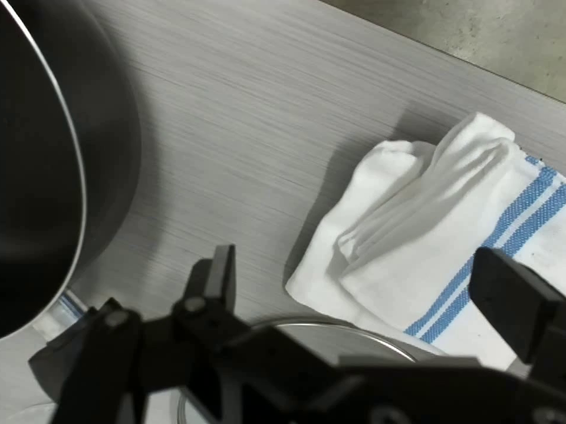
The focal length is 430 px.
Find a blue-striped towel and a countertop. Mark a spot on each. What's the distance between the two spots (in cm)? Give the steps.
Blue-striped towel: at (441, 248), depth ≈ 27.9 cm
Countertop: at (223, 118), depth ≈ 29.3 cm
Offset in the image plane ≈ 16.7 cm
Depth offset = 29.3 − 27.9 = 1.4 cm
Straight-line distance = √(offset in the image plane² + depth offset²) = √(16.7² + 1.4²) = 16.8 cm
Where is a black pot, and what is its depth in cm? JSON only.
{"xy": [10, 177], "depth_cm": 32.9}
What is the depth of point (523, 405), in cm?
7.6
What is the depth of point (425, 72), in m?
0.27
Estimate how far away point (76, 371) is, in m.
0.09
